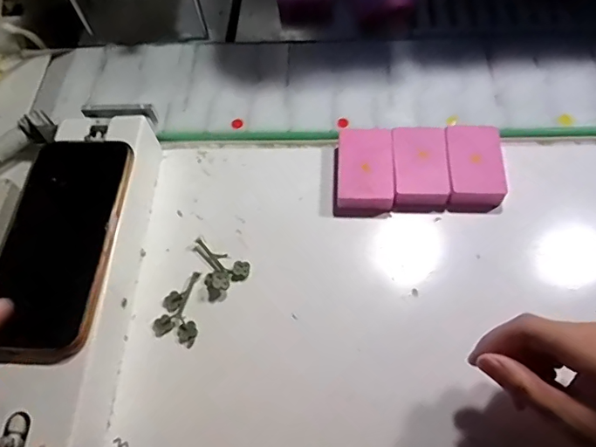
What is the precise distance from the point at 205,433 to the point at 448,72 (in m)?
0.354

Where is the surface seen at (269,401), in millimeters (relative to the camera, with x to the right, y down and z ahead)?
(-20, 122, 334)

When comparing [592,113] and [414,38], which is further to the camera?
[414,38]

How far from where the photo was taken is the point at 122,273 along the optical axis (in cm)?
38.4

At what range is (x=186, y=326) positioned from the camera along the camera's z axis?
356mm

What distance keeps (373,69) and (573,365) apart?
1.020ft

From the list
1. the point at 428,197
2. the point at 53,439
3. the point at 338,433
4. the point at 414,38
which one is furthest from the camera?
the point at 414,38

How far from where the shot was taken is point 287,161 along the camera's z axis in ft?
1.405

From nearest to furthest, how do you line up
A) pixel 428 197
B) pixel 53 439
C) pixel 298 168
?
pixel 53 439
pixel 428 197
pixel 298 168

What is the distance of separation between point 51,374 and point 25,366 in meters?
0.018

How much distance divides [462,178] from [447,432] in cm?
18.5

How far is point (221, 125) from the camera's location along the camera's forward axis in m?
0.440

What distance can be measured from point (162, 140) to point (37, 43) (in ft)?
0.655

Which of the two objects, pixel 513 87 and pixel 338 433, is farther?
pixel 513 87

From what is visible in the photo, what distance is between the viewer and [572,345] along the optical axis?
24.9 centimetres

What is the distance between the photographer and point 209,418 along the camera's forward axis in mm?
332

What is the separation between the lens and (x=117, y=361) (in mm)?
352

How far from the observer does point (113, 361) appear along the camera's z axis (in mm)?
352

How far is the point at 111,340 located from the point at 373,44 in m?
0.354

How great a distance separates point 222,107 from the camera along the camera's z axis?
1.469 feet

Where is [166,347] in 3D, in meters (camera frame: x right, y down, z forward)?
(-0.095, 0.089, 0.354)

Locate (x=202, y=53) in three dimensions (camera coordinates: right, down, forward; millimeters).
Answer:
(-95, -168, 485)

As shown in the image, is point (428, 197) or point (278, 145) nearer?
point (428, 197)
